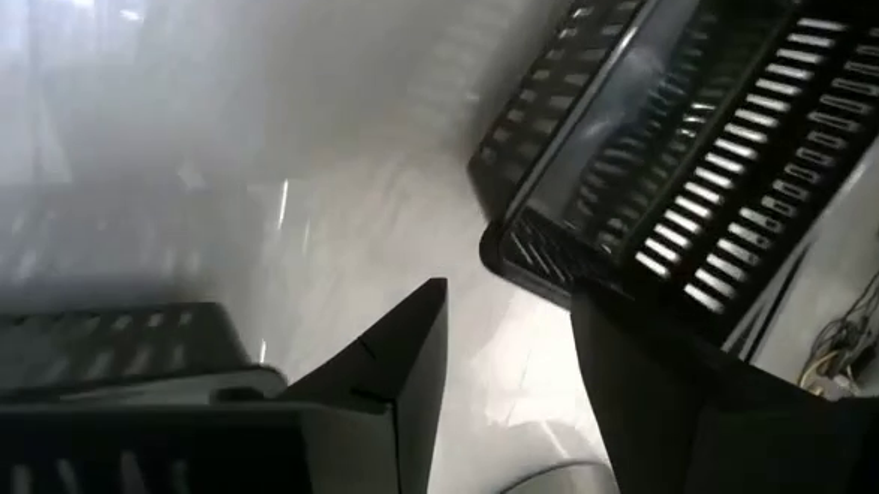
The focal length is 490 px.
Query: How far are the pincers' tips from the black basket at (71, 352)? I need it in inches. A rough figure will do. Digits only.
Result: 4
